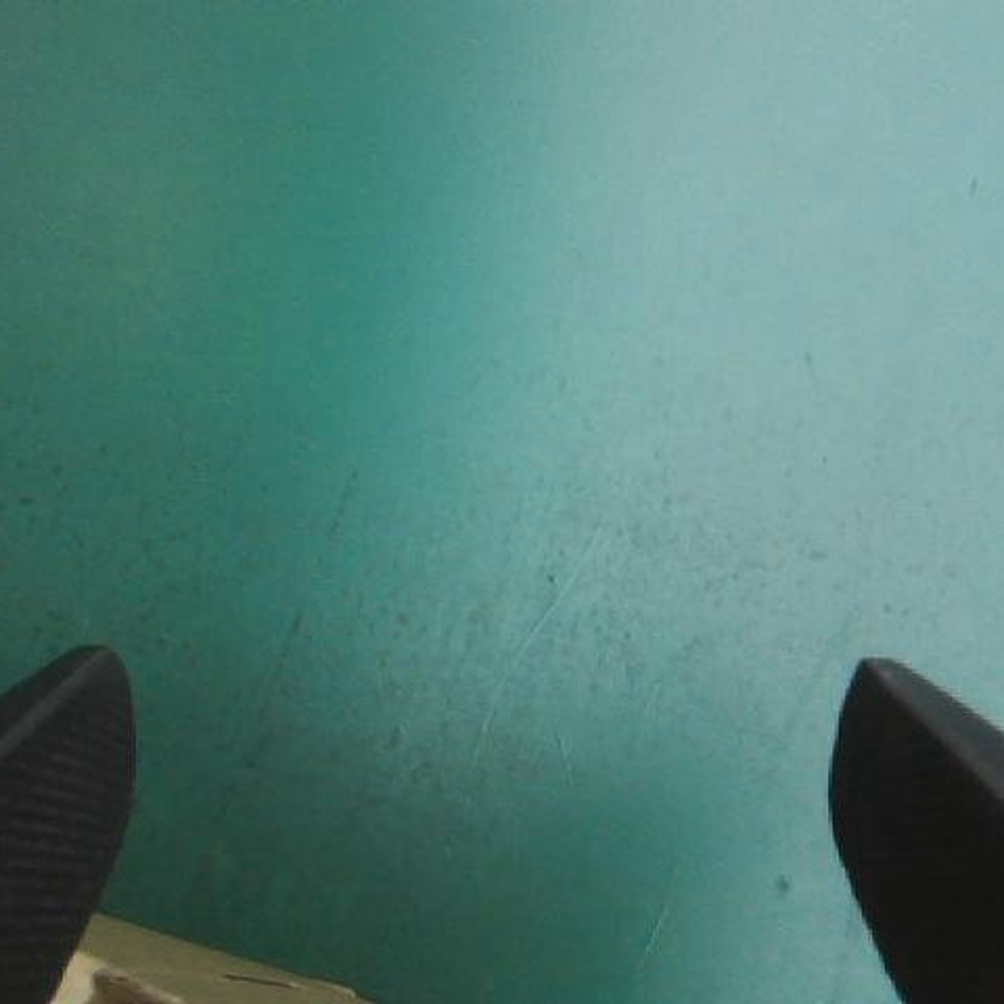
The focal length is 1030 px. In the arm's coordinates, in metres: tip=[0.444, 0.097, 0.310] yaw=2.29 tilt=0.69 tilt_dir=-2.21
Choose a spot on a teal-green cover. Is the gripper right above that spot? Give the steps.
Teal-green cover: pixel (438, 377)
Where the gripper would land: (592, 764)
Error right in the picture ~ -0.054 m
Error up in the picture ~ 0.135 m
Picture right, in the arm's axes = (cos(yaw), sin(yaw)) = (cos(2.29), sin(2.29)) = (-0.659, 0.752)
Picture up, in the arm's axes = (-sin(yaw), cos(yaw)) = (-0.752, -0.659)
Move = error right * picture right + error up * picture up = -0.054 * (-0.659, 0.752) + 0.135 * (-0.752, -0.659) = (-0.066, -0.130) m
Goal = tip + move = (0.444, 0.097) + (-0.066, -0.130) = (0.378, -0.033) m
Distance to move = sqrt((-0.066)**2 + (-0.130)**2) = 0.146 m
Lined up (within 0.02 m)? 0.146 >= 0.02, so no
